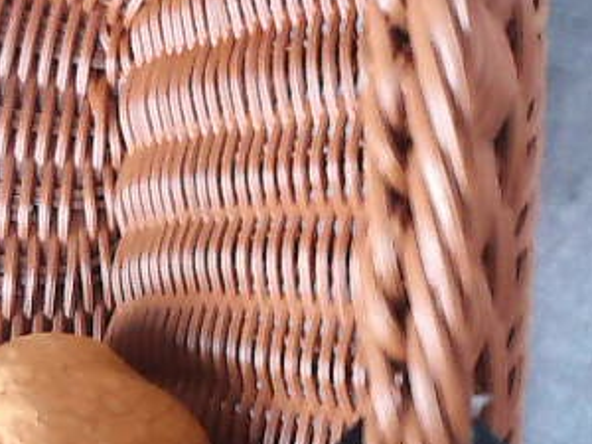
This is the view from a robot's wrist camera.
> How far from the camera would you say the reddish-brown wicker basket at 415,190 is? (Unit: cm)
Roughly 10.4 cm.
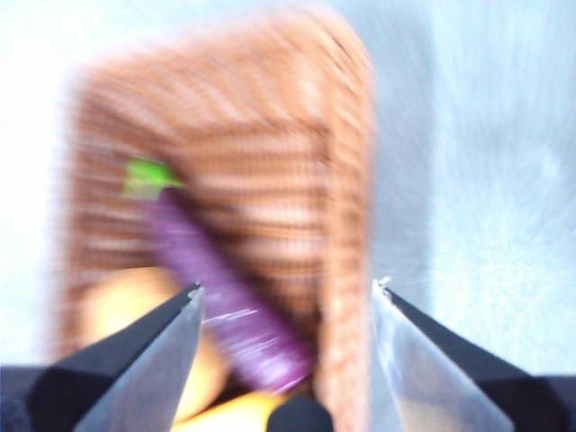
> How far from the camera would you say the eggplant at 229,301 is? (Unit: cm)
Roughly 21.2 cm.
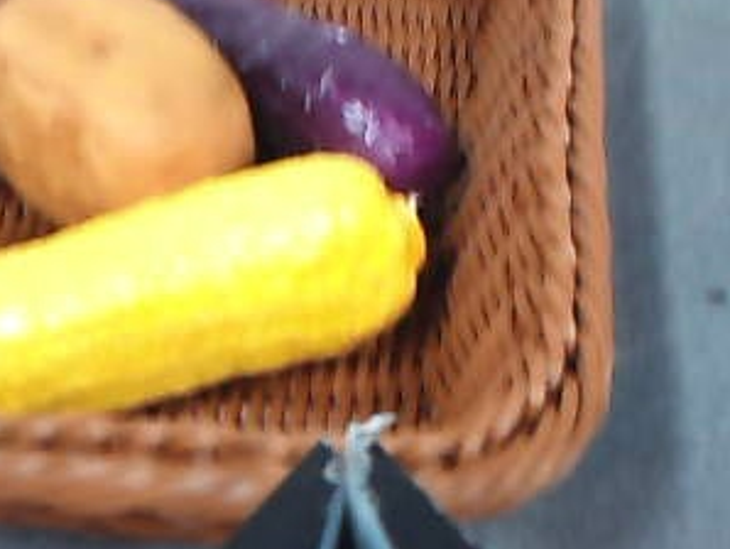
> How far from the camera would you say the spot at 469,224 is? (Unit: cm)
Roughly 26.7 cm.
